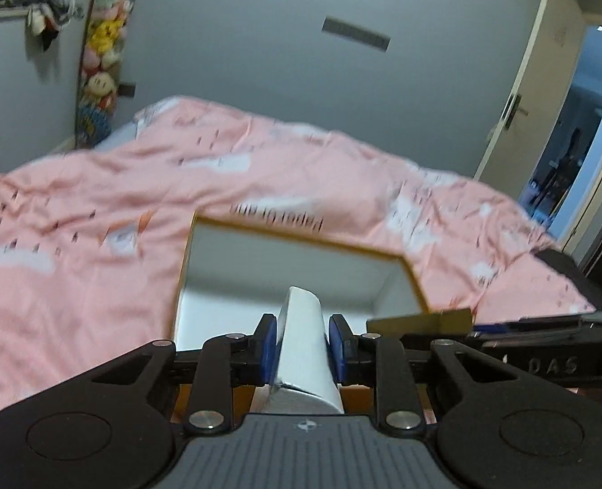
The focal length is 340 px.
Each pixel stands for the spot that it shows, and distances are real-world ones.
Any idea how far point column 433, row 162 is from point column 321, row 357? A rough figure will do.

2.35 m

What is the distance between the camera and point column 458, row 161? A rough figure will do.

2.16 m

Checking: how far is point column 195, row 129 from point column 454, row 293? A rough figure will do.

0.70 m

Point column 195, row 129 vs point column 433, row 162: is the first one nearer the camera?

Yes

